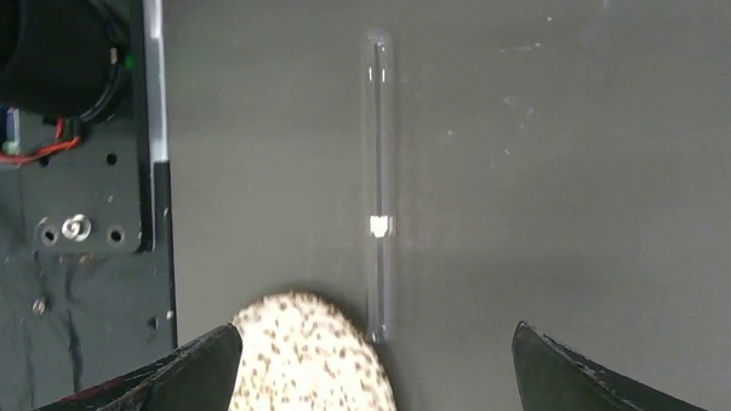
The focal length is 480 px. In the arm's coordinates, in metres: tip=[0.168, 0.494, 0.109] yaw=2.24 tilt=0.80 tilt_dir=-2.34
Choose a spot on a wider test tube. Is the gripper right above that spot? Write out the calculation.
Wider test tube: pixel (378, 47)
Going straight down, the gripper lands at: (401, 296)
Offset right in the image ~ -0.013 m
Offset up in the image ~ 0.121 m
Image right, in the arm's axes = (cos(yaw), sin(yaw)) = (cos(2.24), sin(2.24)) = (-0.620, 0.784)
Image up, in the arm's axes = (-sin(yaw), cos(yaw)) = (-0.784, -0.620)
Move = offset right * image right + offset up * image up = -0.013 * (-0.620, 0.784) + 0.121 * (-0.784, -0.620) = (-0.087, -0.085) m
Target = tip + move = (0.168, 0.494) + (-0.087, -0.085) = (0.081, 0.409) m
Distance to move = sqrt((-0.087)**2 + (-0.085)**2) = 0.122 m
Lined up (within 0.02 m)? 0.122 >= 0.02, so no
